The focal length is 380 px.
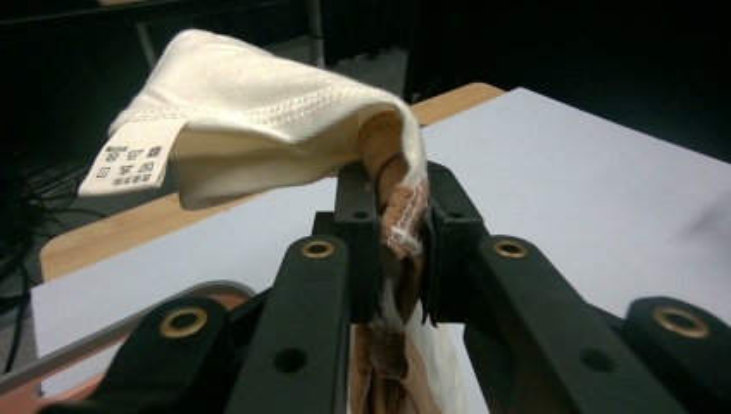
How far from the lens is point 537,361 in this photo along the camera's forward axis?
5.3 cm

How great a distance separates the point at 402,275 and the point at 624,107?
1102 millimetres

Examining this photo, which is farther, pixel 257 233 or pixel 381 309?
pixel 257 233

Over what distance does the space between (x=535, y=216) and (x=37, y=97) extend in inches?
72.69

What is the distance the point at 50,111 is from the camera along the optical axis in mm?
1497

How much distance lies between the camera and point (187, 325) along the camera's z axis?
0.06 metres

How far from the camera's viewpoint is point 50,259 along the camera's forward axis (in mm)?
420

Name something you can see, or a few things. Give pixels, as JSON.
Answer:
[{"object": "small printed label", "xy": [135, 157]}]

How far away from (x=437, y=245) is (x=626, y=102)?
3.601 feet

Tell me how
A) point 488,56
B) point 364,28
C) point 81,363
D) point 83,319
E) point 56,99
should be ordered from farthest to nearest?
point 364,28
point 56,99
point 488,56
point 83,319
point 81,363

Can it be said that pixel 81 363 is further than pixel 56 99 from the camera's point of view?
No

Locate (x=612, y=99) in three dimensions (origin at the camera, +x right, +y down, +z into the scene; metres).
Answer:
(0.640, -0.280, 0.961)

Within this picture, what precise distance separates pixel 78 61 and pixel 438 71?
142.8cm

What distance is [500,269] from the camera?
68mm

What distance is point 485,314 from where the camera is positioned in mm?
74

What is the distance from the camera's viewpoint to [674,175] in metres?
0.51

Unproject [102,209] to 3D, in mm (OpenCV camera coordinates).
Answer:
(-1047, 9, 1478)

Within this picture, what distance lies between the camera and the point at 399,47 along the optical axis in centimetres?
279.9
